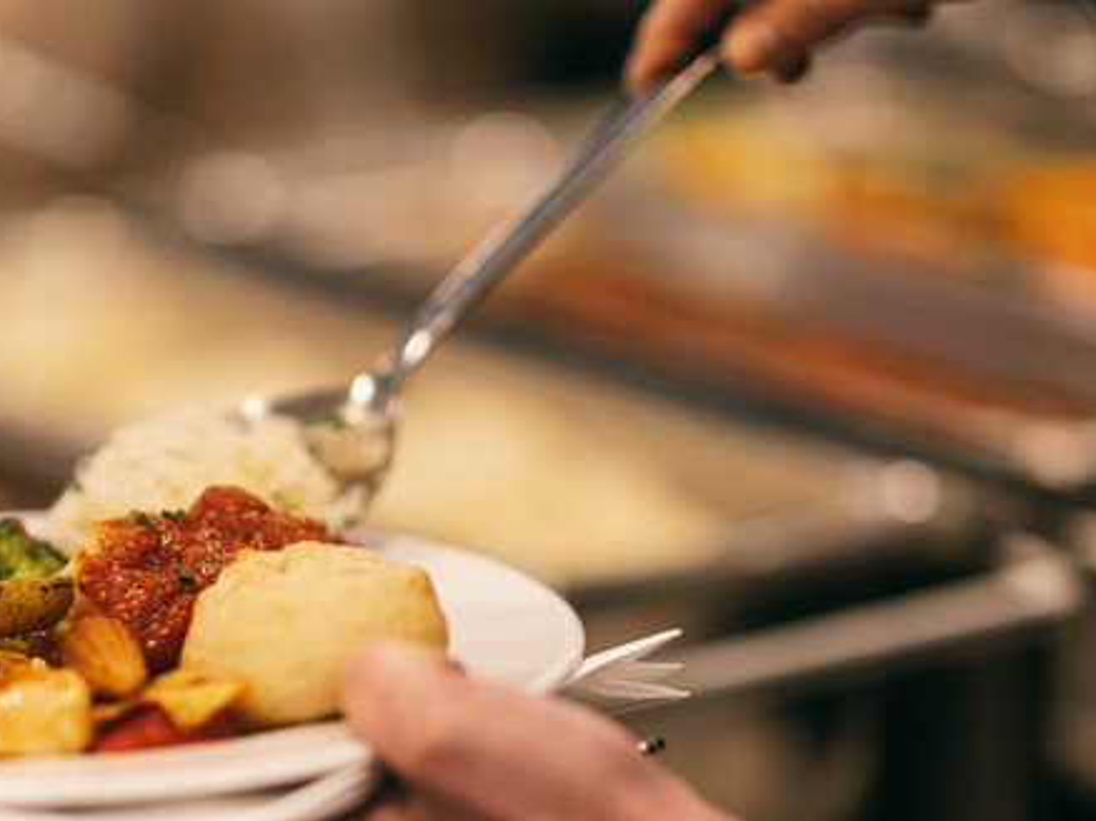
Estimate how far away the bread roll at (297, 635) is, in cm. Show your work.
Edges: (178, 661), (447, 621)
True span ~ 6.5 cm
Span in the image = sqrt((447 - 178)**2 + (661 - 621)**2) = 272 px
Focal length ~ 3920 px
Depth = focal length * true span / span in the image = 3920 * 6.5 / 272 = 93.7 cm
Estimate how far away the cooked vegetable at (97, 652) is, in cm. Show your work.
Edges: (69, 625), (144, 687)
True span ~ 2.3 cm
Span in the image = sqrt((144 - 69)**2 + (687 - 625)**2) = 97 px
Depth = focal length * true span / span in the image = 3920 * 2.3 / 97 = 92.9 cm
